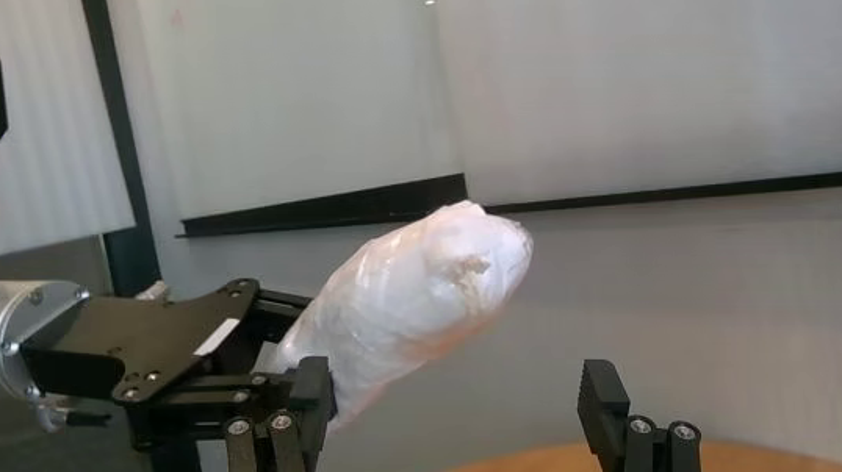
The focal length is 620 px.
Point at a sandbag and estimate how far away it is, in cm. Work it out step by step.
Pixel: (415, 294)
Edge pixels: (360, 249), (437, 355)
Apparent size = √((437 - 360)² + (355 - 249)²) = 131 px
True size ≈ 4.5 cm
Depth = focal length × true size / apparent size = 620 × 4.5 / 131 = 21.3 cm
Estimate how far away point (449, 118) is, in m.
0.82
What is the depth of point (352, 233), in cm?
110.3
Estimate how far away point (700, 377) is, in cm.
60.6
